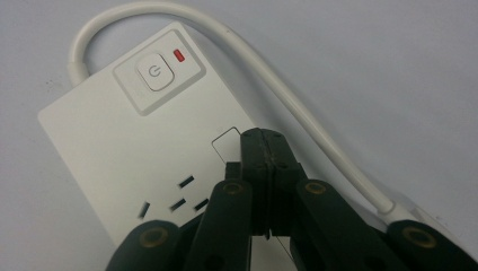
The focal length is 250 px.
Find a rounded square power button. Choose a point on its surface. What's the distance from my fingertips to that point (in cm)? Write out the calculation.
Where the fingertips would meet: pixel (257, 149), depth ≈ 11.2 cm
Rounded square power button: pixel (157, 73), depth ≈ 11.7 cm
Forward = object depth − fingertip depth = 11.7 − 11.2 = 0.5 cm
Right of the fingertips ≈ -4.8 cm
Down from the fingertips ≈ -3.6 cm
Total distance = √(forward² + right² + down²) = √(0.5² + (-4.8)² + (-3.6)²) = 6.0 cm
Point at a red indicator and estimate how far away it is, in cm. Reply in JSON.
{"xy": [179, 57], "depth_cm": 11.8}
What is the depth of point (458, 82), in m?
0.142
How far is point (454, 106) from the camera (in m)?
0.140
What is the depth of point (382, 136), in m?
0.140
